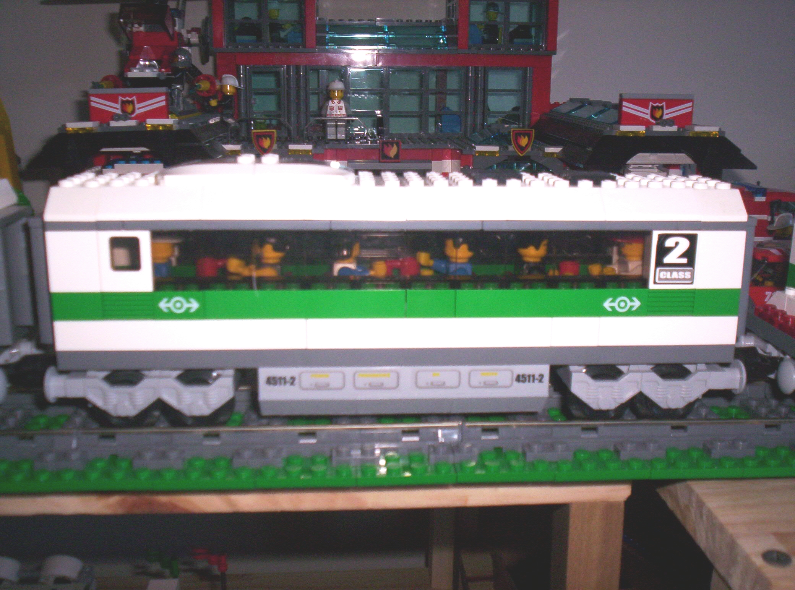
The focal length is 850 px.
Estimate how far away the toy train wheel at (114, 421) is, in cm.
28.0
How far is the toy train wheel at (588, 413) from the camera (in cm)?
29.2
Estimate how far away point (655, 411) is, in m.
0.290
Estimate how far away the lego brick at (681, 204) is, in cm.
28.3
